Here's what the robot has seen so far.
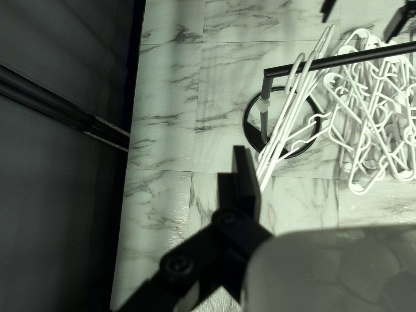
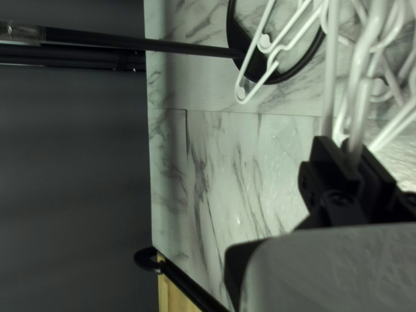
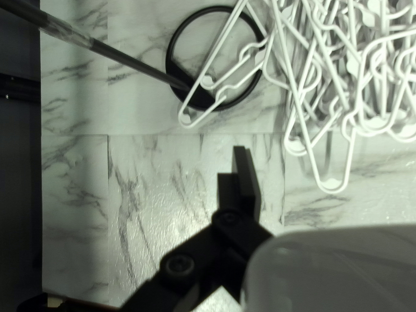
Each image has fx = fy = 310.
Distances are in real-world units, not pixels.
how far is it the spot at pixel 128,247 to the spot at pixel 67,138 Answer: Approximately 232 mm.
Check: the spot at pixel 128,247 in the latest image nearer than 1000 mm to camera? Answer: Yes.
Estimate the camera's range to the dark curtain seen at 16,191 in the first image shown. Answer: Roughly 561 mm.
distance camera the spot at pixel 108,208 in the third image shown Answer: 564 mm or so.
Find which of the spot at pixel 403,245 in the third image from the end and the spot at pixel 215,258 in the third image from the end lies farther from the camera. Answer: The spot at pixel 215,258 in the third image from the end is farther.
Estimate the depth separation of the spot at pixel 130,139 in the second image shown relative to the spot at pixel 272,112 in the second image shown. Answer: By about 388 mm.
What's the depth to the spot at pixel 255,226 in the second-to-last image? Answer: 422 mm from the camera.
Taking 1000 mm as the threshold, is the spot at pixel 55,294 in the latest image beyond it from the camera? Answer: No.
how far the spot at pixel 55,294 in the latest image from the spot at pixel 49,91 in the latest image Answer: Somewhere around 393 mm.
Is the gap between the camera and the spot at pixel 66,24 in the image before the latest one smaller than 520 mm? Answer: No.
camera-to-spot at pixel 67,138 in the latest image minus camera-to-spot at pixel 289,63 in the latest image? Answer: By about 161 mm.
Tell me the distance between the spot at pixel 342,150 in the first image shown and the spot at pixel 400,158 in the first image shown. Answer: roughly 107 mm
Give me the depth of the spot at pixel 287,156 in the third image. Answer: Looks like 457 mm.
